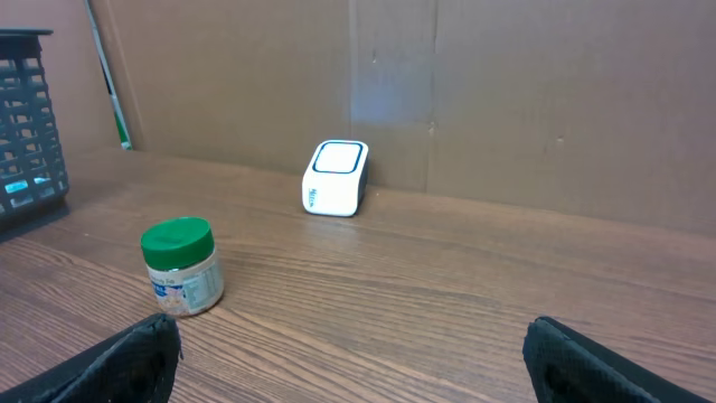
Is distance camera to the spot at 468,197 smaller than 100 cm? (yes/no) Yes
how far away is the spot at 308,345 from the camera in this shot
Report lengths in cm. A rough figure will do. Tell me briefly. The range from the camera to the spot at 308,345 is 34 cm.
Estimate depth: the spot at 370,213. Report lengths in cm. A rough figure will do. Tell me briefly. The spot at 370,213 lies at roughly 59 cm from the camera.
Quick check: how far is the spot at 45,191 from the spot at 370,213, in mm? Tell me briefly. The 3D distance between the spot at 45,191 and the spot at 370,213 comes to 508 mm.
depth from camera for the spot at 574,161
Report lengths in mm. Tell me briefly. The spot at 574,161 appears at a camera distance of 538 mm.
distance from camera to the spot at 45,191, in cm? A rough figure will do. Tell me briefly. The estimated depth of the spot at 45,191 from the camera is 56 cm.
